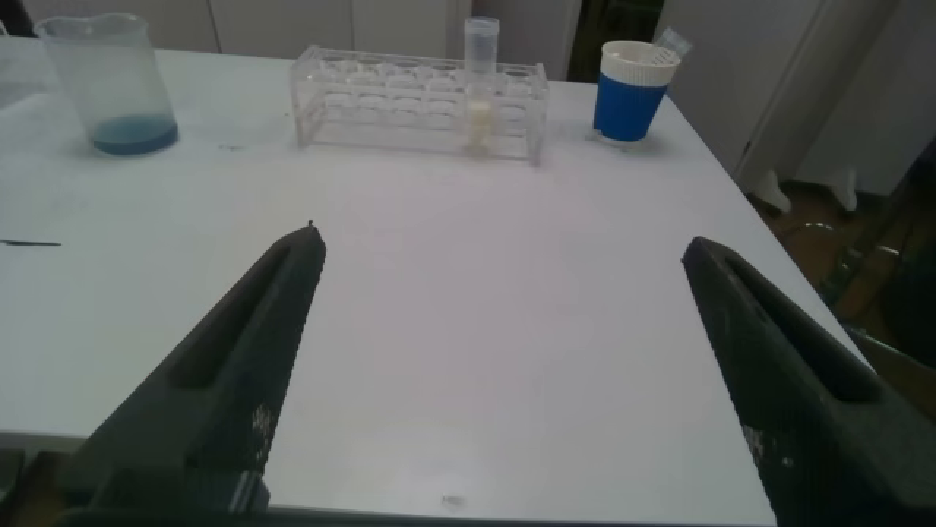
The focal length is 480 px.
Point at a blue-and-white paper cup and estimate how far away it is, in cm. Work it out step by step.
Position in the image: (632, 81)
Endpoints: (629, 141), (642, 42)
Size in pixels = √((642 − 629)² + (141 − 42)²) = 100 px
Physical size ≈ 10.1 cm
Distance from the camera = focal length × physical size ÷ size in pixels = 480 × 10.1 ÷ 100 = 48.5 cm
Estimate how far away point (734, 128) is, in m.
1.503
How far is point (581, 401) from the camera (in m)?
0.268
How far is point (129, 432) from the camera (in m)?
0.064
